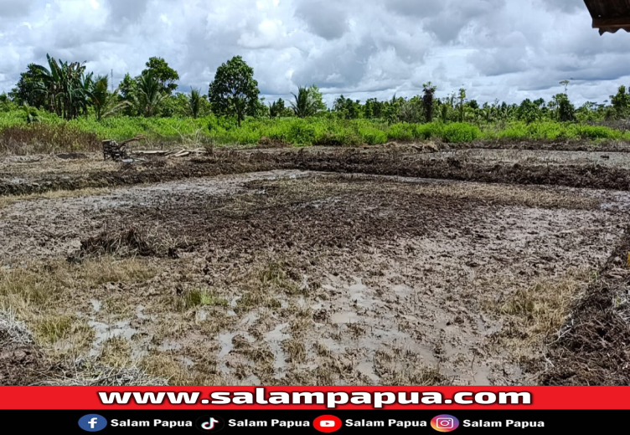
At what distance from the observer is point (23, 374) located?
269cm

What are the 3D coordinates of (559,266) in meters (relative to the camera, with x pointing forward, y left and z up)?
(5.35, -2.61, -0.52)

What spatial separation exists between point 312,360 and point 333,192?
732cm

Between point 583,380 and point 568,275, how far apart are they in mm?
2523

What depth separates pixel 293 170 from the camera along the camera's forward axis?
587 inches

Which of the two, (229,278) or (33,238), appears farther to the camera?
(33,238)

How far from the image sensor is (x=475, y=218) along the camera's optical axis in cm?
786

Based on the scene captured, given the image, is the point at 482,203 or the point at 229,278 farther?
the point at 482,203

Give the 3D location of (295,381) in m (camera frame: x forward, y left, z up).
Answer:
(3.04, 0.12, -1.00)

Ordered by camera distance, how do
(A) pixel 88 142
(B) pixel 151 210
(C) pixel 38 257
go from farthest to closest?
(A) pixel 88 142
(B) pixel 151 210
(C) pixel 38 257

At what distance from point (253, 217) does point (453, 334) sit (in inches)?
186

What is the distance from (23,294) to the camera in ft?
14.3

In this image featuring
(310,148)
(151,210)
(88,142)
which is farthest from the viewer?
(310,148)

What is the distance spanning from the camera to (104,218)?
789cm

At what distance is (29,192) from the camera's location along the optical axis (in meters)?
10.2

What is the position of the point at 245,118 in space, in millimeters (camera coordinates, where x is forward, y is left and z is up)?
(29172, 4081, 5792)

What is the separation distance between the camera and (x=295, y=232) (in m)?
6.84

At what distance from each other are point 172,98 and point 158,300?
121 feet

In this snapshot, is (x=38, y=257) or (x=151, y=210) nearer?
(x=38, y=257)

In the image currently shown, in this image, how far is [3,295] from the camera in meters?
4.36

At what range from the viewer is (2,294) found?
4402mm

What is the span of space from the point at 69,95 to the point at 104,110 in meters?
2.80

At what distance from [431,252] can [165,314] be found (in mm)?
3265
